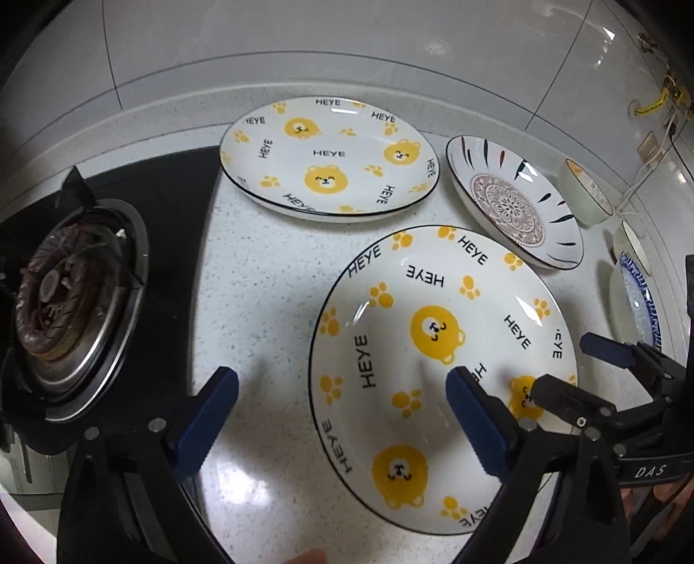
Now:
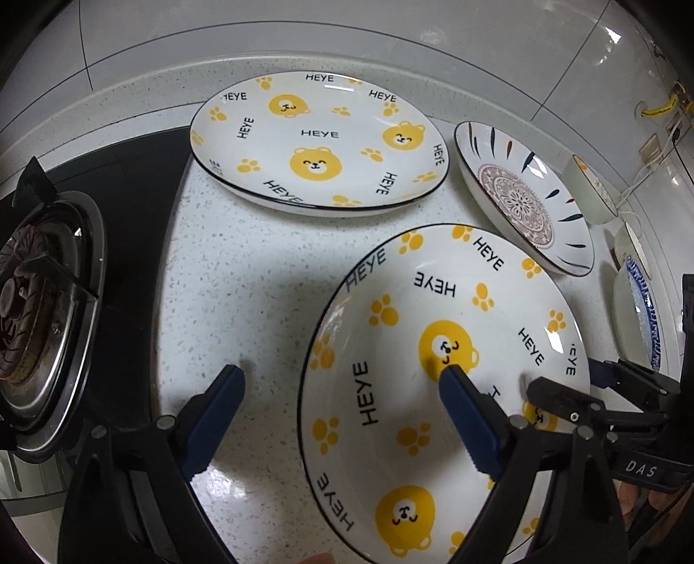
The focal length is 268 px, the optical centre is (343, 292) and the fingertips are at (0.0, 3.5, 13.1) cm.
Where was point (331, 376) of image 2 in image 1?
[336, 343]
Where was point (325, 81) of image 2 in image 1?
[332, 105]
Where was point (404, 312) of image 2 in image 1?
[398, 298]
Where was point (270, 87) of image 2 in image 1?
[285, 111]
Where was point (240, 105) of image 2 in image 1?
[259, 128]
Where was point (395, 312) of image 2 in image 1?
[390, 297]
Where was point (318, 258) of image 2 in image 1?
[328, 256]
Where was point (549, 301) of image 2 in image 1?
[533, 291]
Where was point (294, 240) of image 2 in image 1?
[309, 242]
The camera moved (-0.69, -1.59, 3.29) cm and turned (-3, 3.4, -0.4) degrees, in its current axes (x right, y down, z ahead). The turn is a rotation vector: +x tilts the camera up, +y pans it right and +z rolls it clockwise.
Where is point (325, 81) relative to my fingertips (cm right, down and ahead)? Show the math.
Match in image 1: (332, 105)
Lens distortion: too large to triangulate
Depth by eye ~ 20.6 cm
Right of the camera ~ -1.9 cm
Down from the camera ~ -21.2 cm
From the fingertips = (right, down, depth) - fingertips = (-1.9, -21.2, 20.6) - (0.0, 3.5, 13.1) = (-1.9, -24.7, 7.5) cm
Between the fingers? no
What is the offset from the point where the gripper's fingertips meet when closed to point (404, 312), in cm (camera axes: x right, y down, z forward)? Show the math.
Match in image 1: (398, 298)
Lens distortion: small
Without the rotation = (398, 298) rotated by (3, -3.4, 0.4) degrees = (382, 284)
Shift in y = 284 - 312 = -28 px
Pixels from centre = 284 - 292 = -8 px
Depth = (focal length * move down - pixels from centre * move ahead) / shift = (268 * (-1.59) - (-8) * 3.29) / (-28) = (-426.12 - (-26.32)) / (-28) = -399.8 / (-28) = 14.3 cm
Right of the camera = (x - centre x) * depth / focal length = (404 - 343) * 14.3 / 268 = 3.3 cm
Down from the camera = (y - centre y) * depth / focal length = (312 - 292) * 14.3 / 268 = 1.1 cm
From the fingertips = (right, down, depth) - fingertips = (3.3, 1.1, 14.3) - (0.0, 3.5, 13.1) = (3.3, -2.4, 1.2) cm
Between the fingers? no
